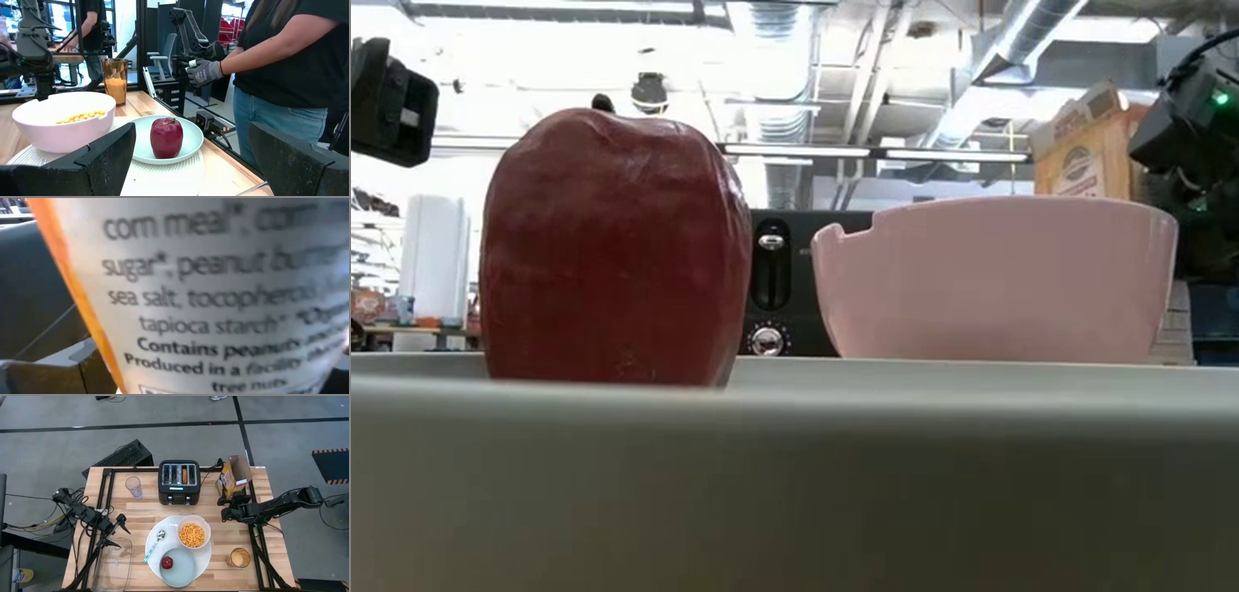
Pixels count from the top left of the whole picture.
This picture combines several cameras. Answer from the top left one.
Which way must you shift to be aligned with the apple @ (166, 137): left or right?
left
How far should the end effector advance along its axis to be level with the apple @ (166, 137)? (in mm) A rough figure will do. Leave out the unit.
185
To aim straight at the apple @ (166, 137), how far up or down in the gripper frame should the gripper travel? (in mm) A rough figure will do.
120 down
